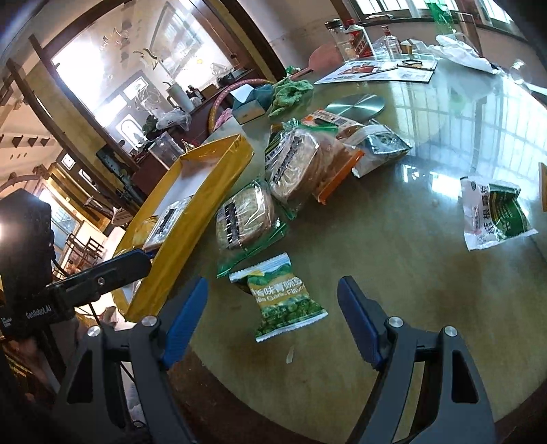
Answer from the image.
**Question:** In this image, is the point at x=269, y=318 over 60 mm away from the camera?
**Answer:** yes

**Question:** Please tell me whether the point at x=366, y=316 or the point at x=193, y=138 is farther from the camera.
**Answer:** point at x=193, y=138

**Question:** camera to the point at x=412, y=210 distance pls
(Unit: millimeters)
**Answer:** 178

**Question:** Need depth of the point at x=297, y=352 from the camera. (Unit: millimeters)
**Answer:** 160

